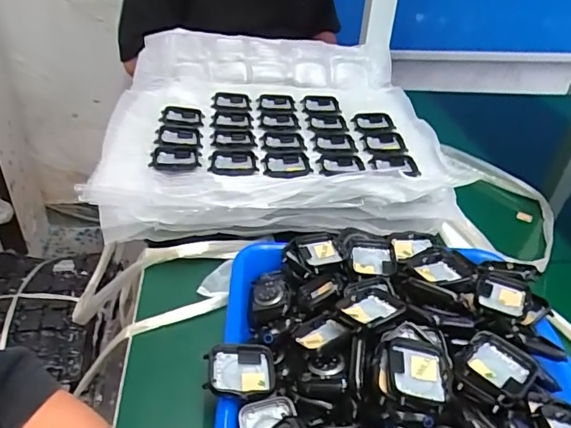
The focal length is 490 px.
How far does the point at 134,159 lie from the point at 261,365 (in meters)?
0.245

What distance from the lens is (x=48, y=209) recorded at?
1.642 metres

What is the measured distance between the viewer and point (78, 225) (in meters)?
1.639

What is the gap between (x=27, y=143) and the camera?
155.0cm

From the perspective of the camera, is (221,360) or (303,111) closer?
(221,360)

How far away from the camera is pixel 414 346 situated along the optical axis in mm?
317

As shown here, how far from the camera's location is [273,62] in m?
0.679

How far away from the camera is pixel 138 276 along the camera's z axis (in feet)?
1.489

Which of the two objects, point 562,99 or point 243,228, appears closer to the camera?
point 243,228

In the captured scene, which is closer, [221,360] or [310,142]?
[221,360]

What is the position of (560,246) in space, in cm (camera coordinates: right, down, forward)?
(109.8, 12.9, 195.8)

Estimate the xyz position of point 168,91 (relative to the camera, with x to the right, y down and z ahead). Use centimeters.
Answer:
(-15.2, -15.8, 62.6)

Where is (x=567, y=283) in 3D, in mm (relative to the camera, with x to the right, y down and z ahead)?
(1217, 301, 2119)

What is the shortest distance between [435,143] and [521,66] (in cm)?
112.6

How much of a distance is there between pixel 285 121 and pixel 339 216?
0.532 ft

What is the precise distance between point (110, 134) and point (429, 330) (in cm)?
37.2

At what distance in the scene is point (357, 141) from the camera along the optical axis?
1.793 feet

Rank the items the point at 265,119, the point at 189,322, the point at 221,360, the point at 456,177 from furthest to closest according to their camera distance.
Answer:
1. the point at 265,119
2. the point at 456,177
3. the point at 189,322
4. the point at 221,360

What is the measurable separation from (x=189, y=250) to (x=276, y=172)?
0.112 meters

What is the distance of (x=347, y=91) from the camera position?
692mm

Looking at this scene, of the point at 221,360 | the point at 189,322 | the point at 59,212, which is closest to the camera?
the point at 221,360

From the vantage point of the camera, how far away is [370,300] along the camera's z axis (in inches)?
14.17

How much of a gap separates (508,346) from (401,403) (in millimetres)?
89
